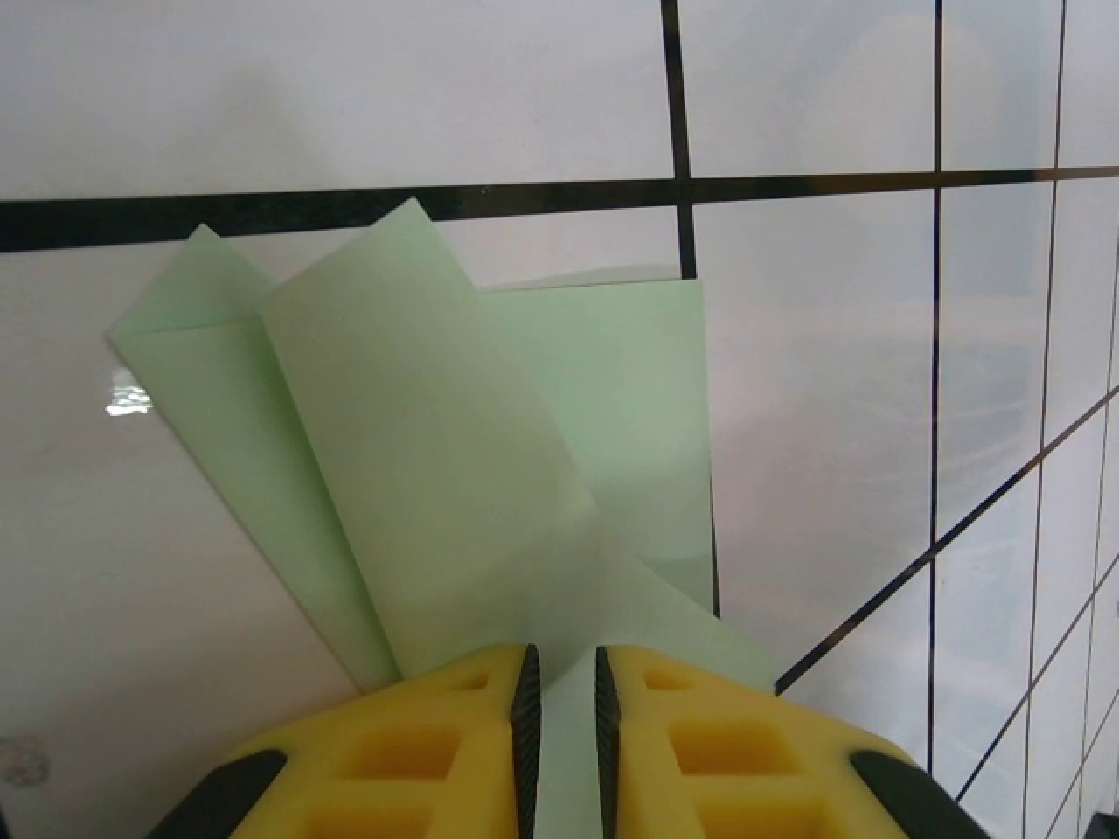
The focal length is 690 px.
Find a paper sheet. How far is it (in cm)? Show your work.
Location: (483, 546)
Edges: (376, 608), (572, 458)
Span in pixels = sqrt((572 - 376)**2 + (608 - 458)**2) = 247 px
Real span ~ 3.3 cm
Depth = focal length * real span / span in pixels = 690 * 3.3 / 247 = 9.2 cm
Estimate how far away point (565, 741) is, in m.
0.103
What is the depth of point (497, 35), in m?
0.083
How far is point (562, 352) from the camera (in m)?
0.095
